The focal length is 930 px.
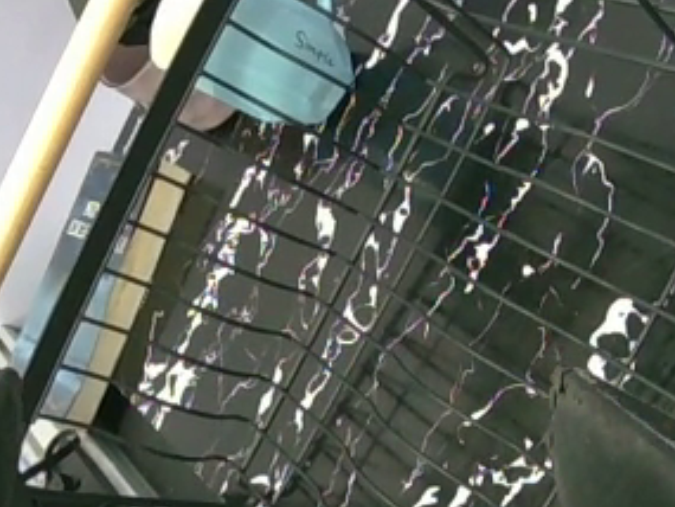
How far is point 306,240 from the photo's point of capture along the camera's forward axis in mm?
574

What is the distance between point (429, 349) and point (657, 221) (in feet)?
0.422

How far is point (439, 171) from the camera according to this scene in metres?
0.512

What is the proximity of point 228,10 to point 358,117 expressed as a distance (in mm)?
163

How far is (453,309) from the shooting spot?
18.55 inches

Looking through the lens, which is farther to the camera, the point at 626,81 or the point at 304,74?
the point at 304,74

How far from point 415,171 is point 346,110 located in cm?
8.7

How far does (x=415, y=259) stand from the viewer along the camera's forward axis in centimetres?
50.3

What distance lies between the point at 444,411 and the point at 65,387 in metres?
0.331

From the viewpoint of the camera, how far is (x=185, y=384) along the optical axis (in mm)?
612

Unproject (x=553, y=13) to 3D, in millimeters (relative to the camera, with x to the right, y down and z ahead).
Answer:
(112, -126, 494)

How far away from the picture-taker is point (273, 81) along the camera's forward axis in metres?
0.562

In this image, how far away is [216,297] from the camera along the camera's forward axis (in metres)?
0.619

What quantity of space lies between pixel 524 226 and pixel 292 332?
0.163 meters

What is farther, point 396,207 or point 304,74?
point 304,74

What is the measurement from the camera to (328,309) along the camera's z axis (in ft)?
1.757

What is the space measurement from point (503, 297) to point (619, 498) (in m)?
0.334

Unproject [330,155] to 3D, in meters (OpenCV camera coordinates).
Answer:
(-0.005, -0.062, 0.587)

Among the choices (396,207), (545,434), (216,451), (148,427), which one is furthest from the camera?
(148,427)

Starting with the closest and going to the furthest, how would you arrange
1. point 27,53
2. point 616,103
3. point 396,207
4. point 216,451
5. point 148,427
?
point 616,103, point 396,207, point 216,451, point 148,427, point 27,53

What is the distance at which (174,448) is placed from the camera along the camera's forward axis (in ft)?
1.959

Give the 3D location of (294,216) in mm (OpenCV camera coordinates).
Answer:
(-28, -23, 590)

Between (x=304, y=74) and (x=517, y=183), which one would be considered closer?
(x=517, y=183)
